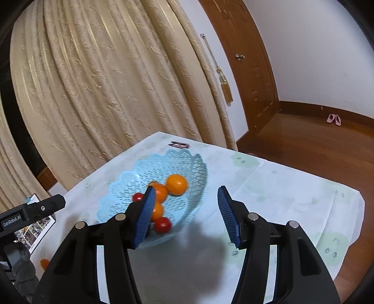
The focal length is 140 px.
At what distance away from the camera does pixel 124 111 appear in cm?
67.6

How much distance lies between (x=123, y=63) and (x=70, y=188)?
2.574ft

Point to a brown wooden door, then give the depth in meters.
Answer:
(247, 58), 1.278 meters

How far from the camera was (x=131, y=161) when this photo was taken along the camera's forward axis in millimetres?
489

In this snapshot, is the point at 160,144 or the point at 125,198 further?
the point at 160,144

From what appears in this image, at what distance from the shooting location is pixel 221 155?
0.311 metres

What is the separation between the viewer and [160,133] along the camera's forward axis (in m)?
0.603

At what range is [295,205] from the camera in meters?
0.142

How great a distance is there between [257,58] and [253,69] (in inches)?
10.27

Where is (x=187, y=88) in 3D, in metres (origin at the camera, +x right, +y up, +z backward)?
(0.013, 0.417, -0.861)

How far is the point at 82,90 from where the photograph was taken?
0.591 metres

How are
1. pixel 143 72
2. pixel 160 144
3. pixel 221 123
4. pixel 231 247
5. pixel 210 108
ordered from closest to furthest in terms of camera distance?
pixel 231 247, pixel 160 144, pixel 143 72, pixel 210 108, pixel 221 123

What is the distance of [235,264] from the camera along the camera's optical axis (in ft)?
0.397

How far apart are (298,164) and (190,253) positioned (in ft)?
4.415

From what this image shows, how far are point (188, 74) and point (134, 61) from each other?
13.51 inches

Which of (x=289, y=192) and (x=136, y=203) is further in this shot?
(x=289, y=192)

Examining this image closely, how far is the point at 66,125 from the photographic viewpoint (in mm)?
519

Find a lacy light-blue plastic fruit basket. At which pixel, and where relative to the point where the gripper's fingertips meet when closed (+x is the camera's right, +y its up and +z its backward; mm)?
(184, 161), offset (-3, 22, -150)

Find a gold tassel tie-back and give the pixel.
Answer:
(225, 90)

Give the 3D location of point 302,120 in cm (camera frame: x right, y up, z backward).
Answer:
(165.2, 47.5, -148.6)
